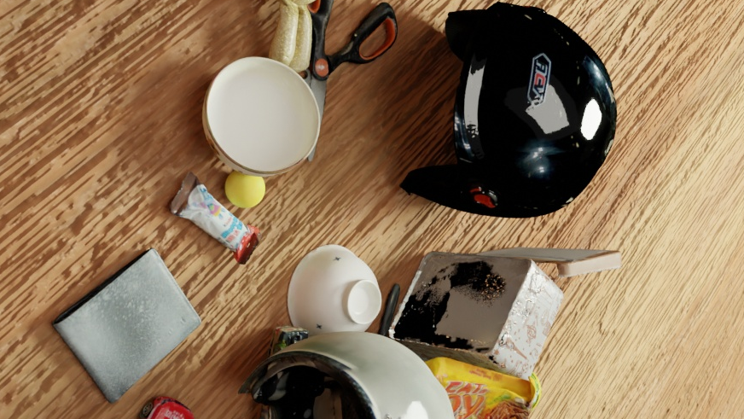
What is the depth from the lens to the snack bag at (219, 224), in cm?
77.7
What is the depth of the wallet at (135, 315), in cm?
73.6
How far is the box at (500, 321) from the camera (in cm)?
96.3
